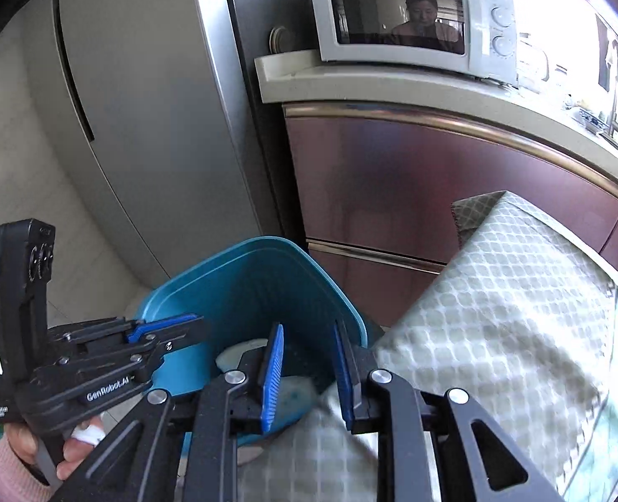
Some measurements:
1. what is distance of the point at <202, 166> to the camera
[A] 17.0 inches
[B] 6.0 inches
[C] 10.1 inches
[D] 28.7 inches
A
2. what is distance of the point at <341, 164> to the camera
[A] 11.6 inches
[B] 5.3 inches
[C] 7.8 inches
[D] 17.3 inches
D
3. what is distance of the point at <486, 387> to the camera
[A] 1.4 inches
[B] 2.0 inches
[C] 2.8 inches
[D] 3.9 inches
D
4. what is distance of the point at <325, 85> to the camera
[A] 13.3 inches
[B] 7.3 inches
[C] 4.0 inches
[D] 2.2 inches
A
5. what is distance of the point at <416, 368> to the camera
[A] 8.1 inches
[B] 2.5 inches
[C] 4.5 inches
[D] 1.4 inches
C
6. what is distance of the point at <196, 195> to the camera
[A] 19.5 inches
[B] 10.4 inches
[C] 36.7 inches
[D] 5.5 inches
A
